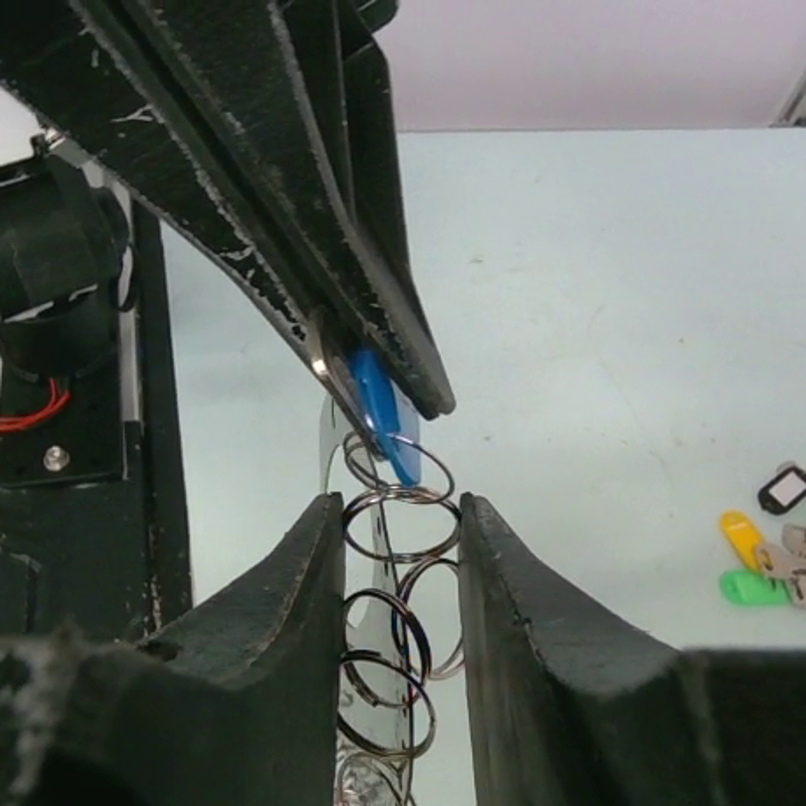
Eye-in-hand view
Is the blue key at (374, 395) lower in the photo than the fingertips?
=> No
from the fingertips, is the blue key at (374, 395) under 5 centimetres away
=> Yes
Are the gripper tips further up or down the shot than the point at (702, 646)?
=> Up
